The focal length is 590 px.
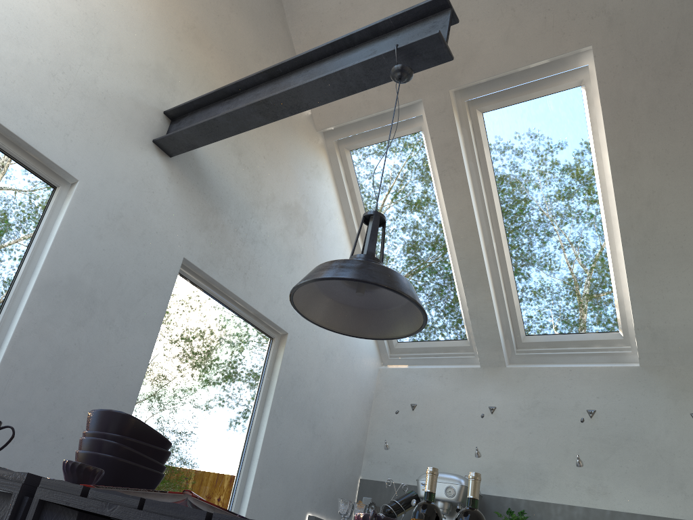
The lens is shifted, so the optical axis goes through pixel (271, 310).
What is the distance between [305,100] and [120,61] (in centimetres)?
104

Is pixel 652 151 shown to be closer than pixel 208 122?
No

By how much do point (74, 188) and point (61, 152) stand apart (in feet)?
0.54

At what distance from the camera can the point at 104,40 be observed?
2888mm

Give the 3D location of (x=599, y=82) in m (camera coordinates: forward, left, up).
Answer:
(3.21, -1.78, 1.23)

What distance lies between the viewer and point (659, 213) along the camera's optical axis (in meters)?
3.27

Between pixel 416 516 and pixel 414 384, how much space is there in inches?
111

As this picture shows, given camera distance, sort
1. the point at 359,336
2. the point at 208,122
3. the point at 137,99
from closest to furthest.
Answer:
the point at 359,336 < the point at 208,122 < the point at 137,99

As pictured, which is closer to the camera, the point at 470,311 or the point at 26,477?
the point at 26,477

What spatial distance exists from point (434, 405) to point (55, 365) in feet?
9.10

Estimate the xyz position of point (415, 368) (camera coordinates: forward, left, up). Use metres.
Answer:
(4.53, -1.09, -0.44)

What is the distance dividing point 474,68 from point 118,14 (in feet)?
6.77

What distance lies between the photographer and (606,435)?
3551 mm

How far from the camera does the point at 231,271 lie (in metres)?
3.47

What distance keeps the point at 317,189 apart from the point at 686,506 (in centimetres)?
289

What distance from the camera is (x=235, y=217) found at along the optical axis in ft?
11.6

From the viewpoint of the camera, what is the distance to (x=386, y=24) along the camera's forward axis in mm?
2337

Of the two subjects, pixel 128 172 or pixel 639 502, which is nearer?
pixel 128 172

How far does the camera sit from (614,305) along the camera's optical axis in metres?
3.73

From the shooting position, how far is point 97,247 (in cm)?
277

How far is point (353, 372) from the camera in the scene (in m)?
4.44

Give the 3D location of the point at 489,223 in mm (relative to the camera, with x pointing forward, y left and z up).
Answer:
(3909, -1434, 573)

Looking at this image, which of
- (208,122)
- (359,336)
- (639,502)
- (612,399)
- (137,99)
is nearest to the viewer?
(359,336)
